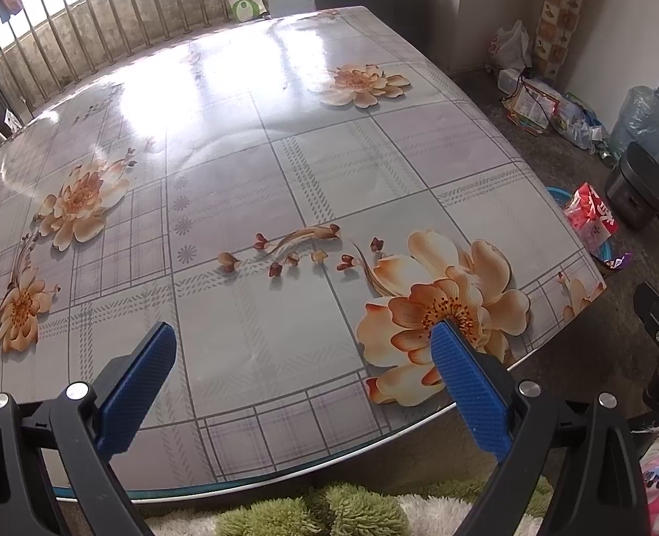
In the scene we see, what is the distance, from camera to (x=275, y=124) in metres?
0.272

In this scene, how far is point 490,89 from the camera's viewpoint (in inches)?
44.14

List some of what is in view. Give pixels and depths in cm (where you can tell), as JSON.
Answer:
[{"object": "red bag", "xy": [592, 215]}, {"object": "flowered table", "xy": [251, 197], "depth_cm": 23.1}]

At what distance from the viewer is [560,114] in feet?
3.108

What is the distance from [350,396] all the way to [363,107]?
0.255 meters

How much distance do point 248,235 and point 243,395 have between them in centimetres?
10.6

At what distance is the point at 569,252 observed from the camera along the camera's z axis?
0.200 meters

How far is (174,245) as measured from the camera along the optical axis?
0.212 m

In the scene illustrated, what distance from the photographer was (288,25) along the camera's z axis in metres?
0.397

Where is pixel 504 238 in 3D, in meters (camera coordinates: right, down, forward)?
(0.127, -0.018, 0.207)

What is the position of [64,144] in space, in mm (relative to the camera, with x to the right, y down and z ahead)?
(-343, -152, 287)

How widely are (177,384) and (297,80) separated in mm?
318

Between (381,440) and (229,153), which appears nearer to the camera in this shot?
(381,440)

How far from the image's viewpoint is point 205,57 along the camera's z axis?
14.07 inches

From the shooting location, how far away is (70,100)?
349mm

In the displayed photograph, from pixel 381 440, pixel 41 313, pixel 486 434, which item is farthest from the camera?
pixel 41 313

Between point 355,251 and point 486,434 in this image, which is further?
point 355,251

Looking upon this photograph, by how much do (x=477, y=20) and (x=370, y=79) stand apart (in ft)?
4.060
